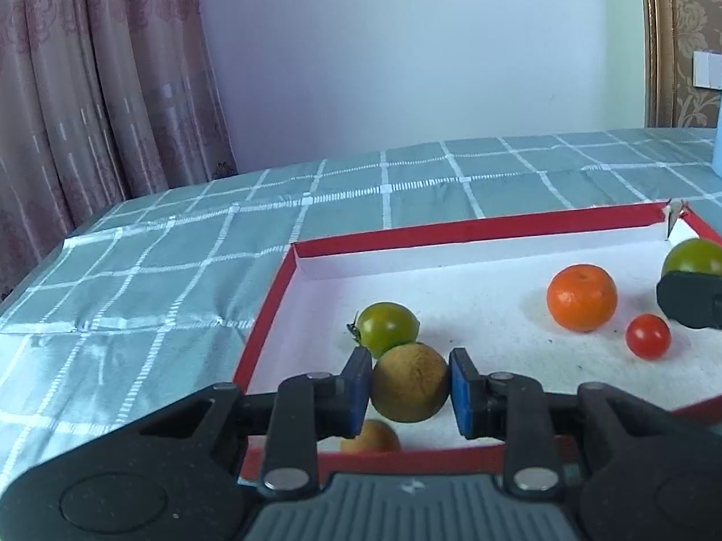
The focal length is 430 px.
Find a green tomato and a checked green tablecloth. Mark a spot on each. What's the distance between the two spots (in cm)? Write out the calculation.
Green tomato: at (387, 328), depth ≈ 23.3 cm
Checked green tablecloth: at (139, 264), depth ≈ 39.9 cm
Gap across the image ≈ 28.7 cm
Depth gap = 39.9 - 23.3 = 16.6 cm
Distance = sqrt(gap across the image^2 + depth gap^2) = sqrt(28.7^2 + 16.6^2) = 33.2 cm
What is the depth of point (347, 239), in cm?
32.6
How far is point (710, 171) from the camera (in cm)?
46.9
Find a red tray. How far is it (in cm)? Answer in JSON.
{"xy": [470, 231], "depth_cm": 32.4}
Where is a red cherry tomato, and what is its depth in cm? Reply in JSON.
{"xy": [647, 336], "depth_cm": 21.4}
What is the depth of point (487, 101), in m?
1.079
